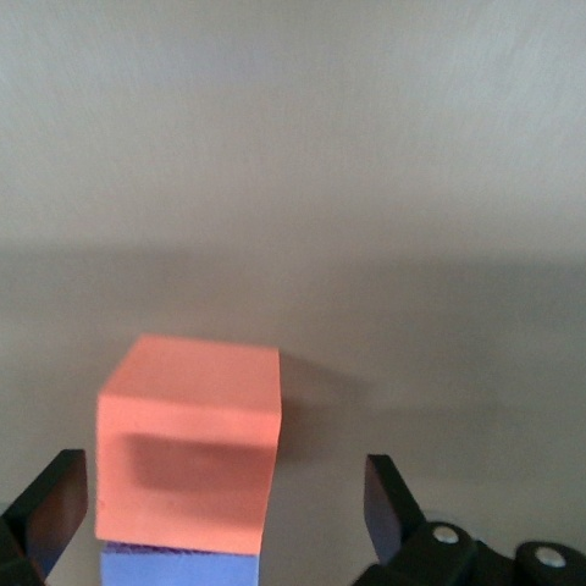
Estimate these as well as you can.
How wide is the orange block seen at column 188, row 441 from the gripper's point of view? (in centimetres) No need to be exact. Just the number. 6
